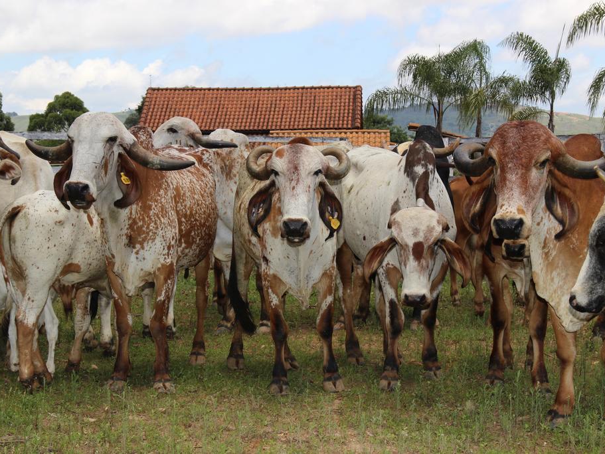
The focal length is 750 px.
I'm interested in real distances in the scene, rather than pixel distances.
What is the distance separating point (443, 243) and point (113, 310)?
595 cm

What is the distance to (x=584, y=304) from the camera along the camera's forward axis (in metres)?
4.94

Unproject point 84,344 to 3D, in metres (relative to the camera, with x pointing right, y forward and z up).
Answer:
(-2.55, 8.79, -1.38)

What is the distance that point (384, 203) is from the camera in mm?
7778

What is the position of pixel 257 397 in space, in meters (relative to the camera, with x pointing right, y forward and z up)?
(-0.41, 6.87, -1.56)

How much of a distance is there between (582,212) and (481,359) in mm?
2411

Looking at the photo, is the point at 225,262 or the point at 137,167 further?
the point at 225,262

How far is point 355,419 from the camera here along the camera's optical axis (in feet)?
20.4

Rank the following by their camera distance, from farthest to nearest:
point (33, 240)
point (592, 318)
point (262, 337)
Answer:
point (262, 337), point (33, 240), point (592, 318)

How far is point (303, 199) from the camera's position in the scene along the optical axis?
22.3 feet

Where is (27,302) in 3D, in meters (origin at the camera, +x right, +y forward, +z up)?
(-2.53, 6.90, -0.70)

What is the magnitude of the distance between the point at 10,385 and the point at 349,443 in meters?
3.40

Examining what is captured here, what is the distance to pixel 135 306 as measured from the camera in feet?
36.4

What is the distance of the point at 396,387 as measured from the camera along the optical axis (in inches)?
266

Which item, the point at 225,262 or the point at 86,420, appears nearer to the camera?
the point at 86,420

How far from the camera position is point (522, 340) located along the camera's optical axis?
880 centimetres

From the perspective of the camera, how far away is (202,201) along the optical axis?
8390 mm

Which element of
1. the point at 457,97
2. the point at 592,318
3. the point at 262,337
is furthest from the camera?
the point at 457,97

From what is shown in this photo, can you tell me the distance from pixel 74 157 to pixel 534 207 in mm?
3991

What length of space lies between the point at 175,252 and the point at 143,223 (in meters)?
0.49

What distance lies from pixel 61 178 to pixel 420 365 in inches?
162

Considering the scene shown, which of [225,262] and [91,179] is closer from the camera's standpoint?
[91,179]

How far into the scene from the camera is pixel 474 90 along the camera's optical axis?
31097 millimetres
